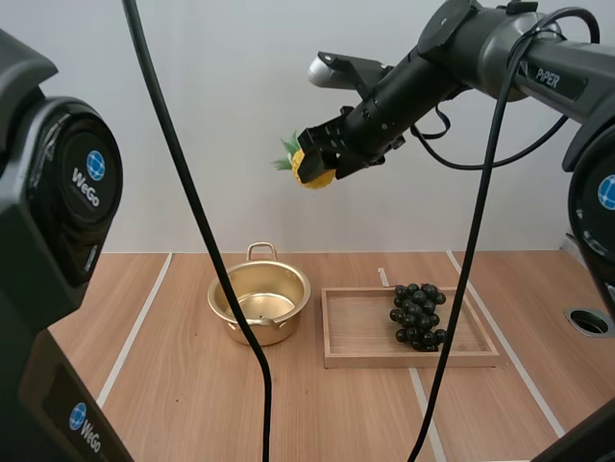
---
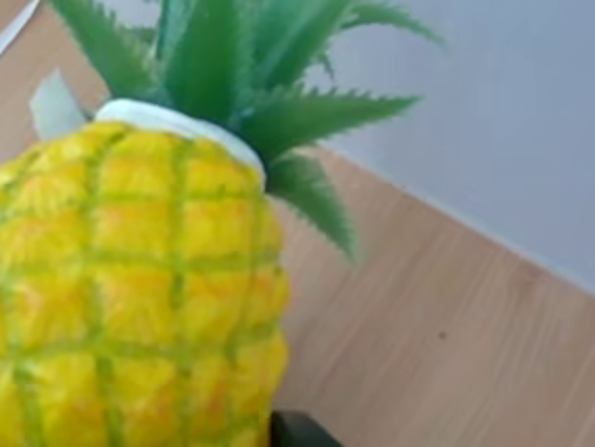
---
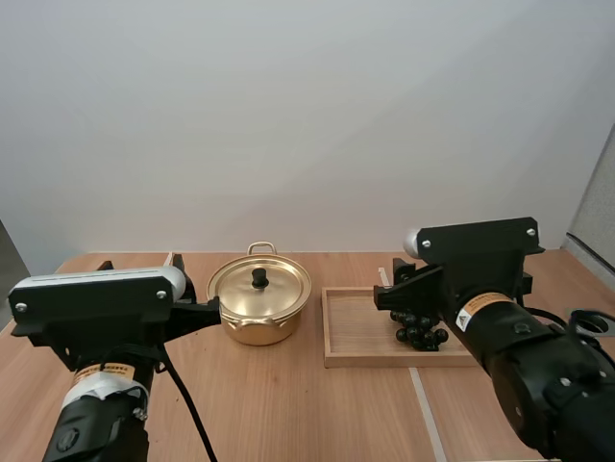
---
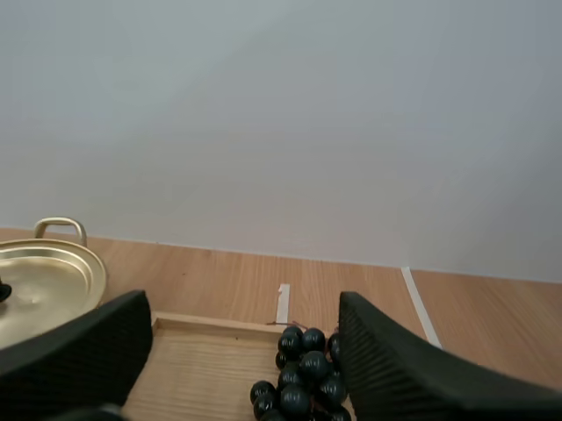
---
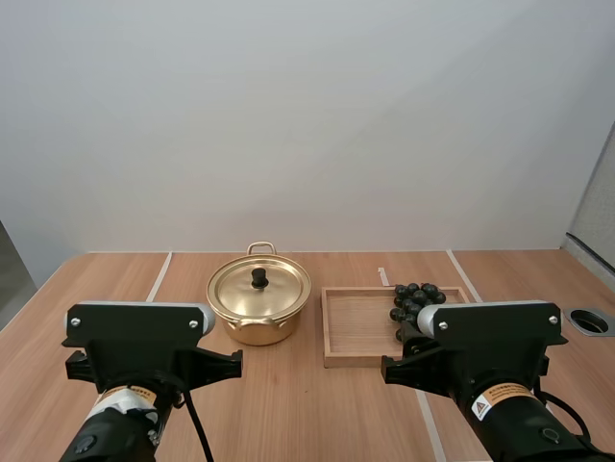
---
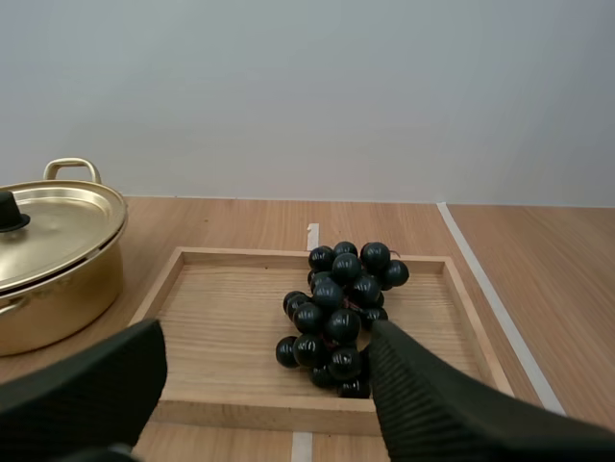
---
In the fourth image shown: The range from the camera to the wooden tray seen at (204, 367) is 30 cm.
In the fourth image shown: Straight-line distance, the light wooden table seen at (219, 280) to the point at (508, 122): 38 cm.
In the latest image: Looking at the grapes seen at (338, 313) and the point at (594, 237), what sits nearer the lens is the grapes seen at (338, 313).
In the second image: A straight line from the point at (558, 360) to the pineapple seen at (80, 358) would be 35 cm long.
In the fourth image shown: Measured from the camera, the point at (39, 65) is 38 cm away.
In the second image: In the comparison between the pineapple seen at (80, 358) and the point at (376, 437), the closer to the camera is the pineapple seen at (80, 358).
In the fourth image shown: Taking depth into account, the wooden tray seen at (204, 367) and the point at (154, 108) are 29 cm apart.
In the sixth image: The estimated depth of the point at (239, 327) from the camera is 29 cm.
